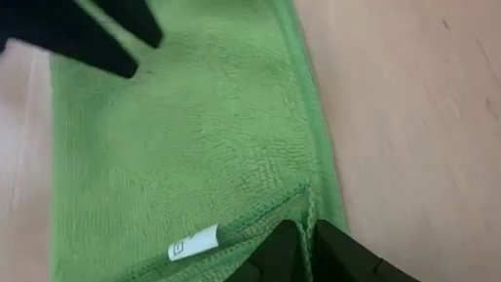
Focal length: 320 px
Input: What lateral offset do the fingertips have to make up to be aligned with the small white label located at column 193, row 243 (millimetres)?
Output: left 45
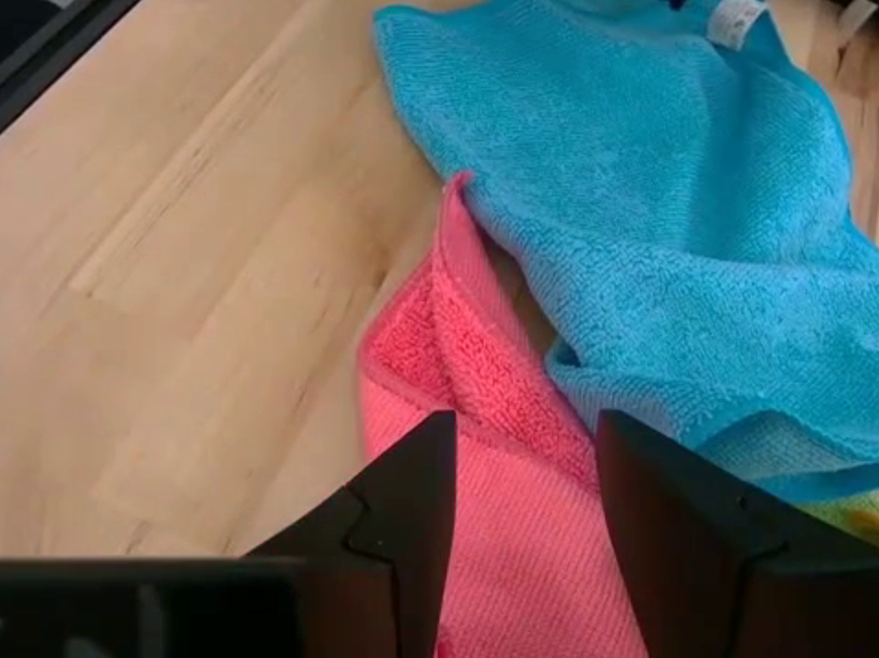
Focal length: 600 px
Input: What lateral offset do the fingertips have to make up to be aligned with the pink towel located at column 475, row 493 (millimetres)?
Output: left 12
